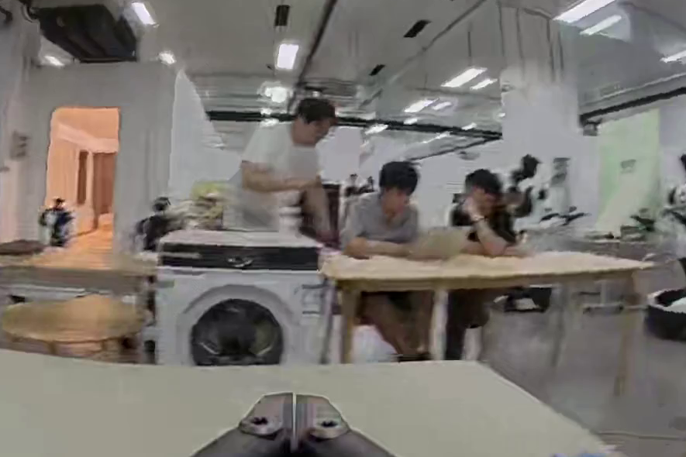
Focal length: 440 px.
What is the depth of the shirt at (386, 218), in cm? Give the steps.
Physical span ≈ 41.0 cm
Edges: (345, 218), (417, 218)
Span in pixels = 417 - 345 = 72 px
Depth = focal length · physical span / span in pixels = 440 · 41.0 / 72 = 250.6 cm
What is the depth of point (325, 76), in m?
9.523
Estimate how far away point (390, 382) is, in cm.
99.6
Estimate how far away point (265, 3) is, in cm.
858.9
